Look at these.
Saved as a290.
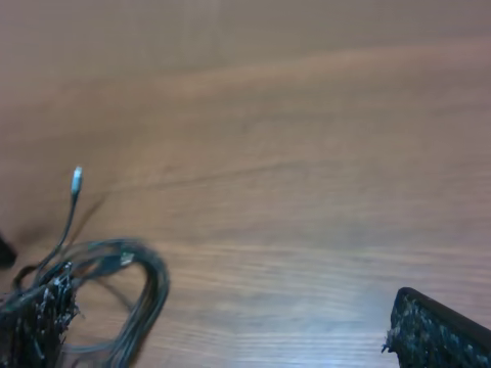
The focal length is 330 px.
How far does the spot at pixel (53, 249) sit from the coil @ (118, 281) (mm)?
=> 114 mm
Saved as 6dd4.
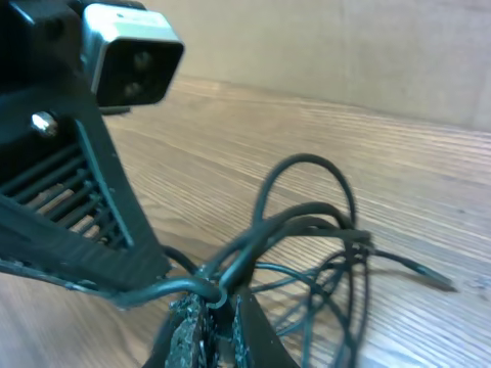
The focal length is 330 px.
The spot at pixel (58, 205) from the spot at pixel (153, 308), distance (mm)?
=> 249 mm
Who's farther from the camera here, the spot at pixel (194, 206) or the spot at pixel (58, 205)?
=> The spot at pixel (194, 206)
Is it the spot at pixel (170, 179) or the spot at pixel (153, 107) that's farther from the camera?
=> The spot at pixel (153, 107)
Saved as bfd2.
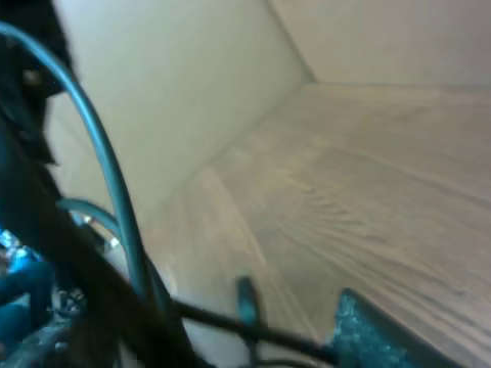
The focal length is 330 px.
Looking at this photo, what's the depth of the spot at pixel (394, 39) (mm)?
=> 548 mm
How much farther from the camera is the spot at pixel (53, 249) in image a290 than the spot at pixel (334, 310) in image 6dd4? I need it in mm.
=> 139 mm
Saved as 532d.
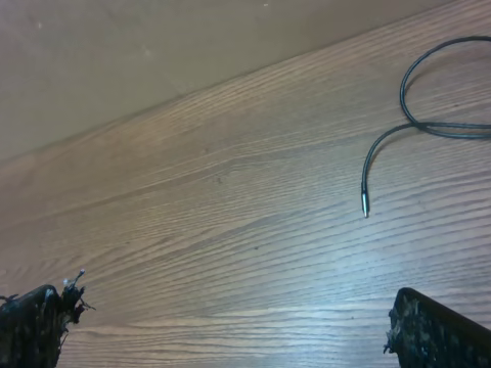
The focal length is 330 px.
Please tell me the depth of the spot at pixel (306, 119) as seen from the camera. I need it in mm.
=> 499 mm
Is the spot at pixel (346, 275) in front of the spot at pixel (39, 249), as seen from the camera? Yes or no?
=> Yes
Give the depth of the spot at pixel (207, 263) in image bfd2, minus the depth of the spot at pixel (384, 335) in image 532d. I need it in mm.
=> 192 mm
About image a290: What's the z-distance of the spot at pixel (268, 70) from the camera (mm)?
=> 572 mm
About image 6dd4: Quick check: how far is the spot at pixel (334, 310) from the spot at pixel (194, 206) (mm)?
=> 198 mm
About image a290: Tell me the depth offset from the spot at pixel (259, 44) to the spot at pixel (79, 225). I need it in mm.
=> -146 mm
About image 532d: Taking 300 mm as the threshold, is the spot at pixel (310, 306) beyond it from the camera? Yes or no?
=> Yes
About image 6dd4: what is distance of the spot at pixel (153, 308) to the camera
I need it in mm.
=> 321 mm
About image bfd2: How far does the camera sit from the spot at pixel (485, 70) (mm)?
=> 441 mm
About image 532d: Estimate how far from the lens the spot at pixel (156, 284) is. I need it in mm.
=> 494 mm
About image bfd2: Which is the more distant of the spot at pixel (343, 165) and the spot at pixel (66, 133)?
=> The spot at pixel (66, 133)
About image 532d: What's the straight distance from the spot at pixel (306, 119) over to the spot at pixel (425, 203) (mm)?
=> 199 mm
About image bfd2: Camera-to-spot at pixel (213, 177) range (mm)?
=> 875 mm
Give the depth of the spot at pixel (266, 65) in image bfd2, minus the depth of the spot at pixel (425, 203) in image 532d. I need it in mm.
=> 530 mm
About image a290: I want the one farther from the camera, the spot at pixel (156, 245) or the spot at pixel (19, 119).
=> The spot at pixel (19, 119)
